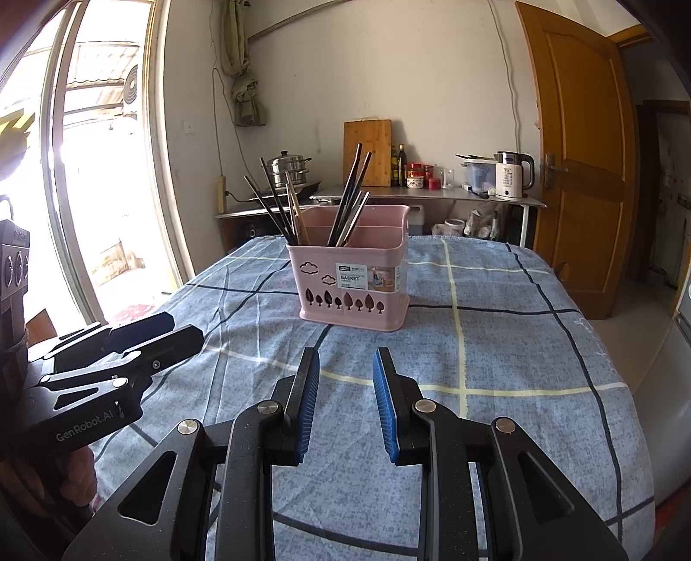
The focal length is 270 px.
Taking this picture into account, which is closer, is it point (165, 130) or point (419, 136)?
point (165, 130)

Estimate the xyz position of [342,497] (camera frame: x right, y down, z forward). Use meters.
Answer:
(-0.001, 0.154, 0.153)

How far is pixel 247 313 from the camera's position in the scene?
0.392 m

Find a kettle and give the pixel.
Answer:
[512, 175]

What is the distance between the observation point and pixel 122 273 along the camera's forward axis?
293.2 centimetres

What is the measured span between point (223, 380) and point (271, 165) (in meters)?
1.435

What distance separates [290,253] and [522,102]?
5.862 feet

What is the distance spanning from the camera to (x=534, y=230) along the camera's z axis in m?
1.151

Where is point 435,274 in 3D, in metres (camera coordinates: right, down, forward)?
(0.163, -0.028, 0.453)

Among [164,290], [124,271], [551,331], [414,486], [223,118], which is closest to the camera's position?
[414,486]

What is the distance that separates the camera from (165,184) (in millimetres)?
1140

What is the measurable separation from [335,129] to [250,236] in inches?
35.19

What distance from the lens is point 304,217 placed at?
37.0 cm

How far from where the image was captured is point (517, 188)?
99.2 cm

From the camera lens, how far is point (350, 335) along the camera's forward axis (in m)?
0.329

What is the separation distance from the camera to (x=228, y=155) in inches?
57.31

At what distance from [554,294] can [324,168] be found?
1.633 meters

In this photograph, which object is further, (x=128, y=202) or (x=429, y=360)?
(x=128, y=202)
